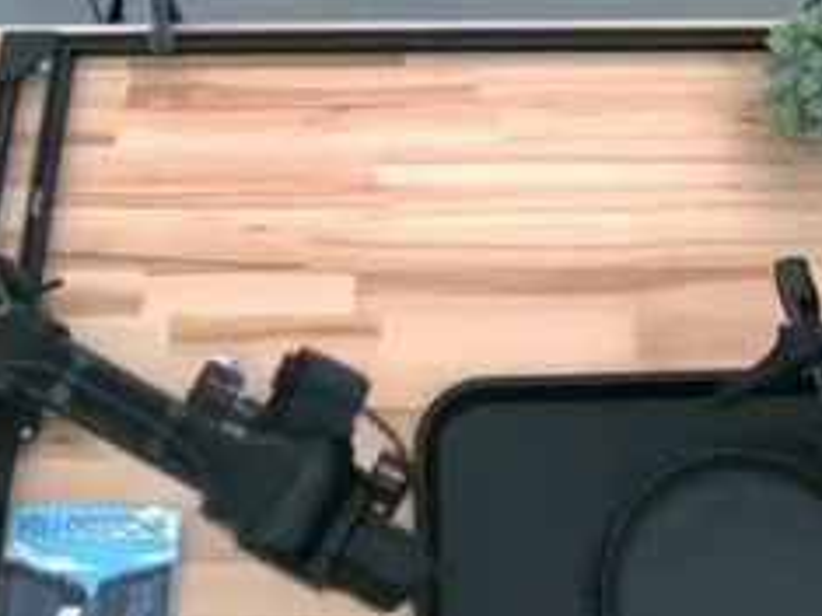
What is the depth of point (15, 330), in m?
0.642
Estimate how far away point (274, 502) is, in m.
0.667
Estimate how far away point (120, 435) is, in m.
0.650
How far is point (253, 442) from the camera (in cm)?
67.4
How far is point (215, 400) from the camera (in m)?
0.830
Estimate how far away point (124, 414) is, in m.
0.653
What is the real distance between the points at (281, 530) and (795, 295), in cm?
36.6
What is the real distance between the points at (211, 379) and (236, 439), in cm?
16.2
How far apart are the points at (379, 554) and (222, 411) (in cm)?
17.6
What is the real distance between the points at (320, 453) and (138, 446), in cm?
11.0
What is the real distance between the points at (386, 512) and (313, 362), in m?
0.136
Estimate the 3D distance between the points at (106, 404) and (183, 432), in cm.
4.8
